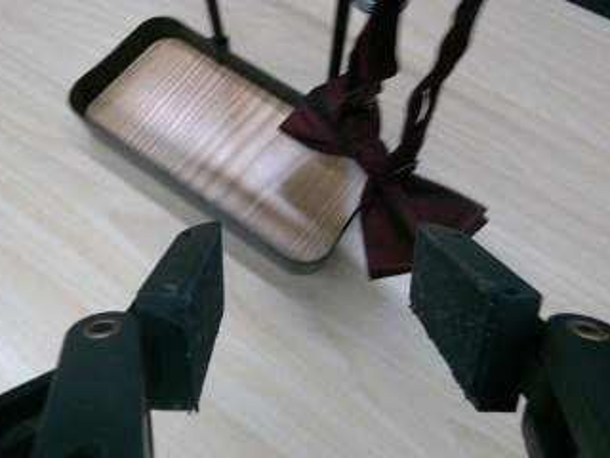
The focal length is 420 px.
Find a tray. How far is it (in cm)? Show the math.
Location: (187, 109)
Opposite edges: (110, 56), (350, 220)
Span in pixels = sqrt((350 - 110)^2 + (220 - 56)^2) = 291 px
True span: about 19.9 cm
Depth = focal length * true span / span in pixels = 420 * 19.9 / 291 = 28.7 cm
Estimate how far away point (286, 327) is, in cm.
24.8
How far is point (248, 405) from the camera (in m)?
0.23
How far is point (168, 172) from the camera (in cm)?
25.8
